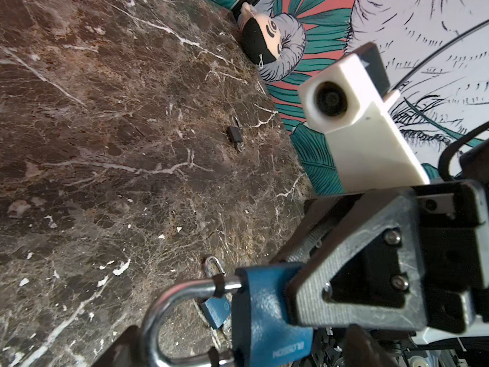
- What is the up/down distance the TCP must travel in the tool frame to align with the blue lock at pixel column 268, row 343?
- 0.7 centimetres down
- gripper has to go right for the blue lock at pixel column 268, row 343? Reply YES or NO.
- YES
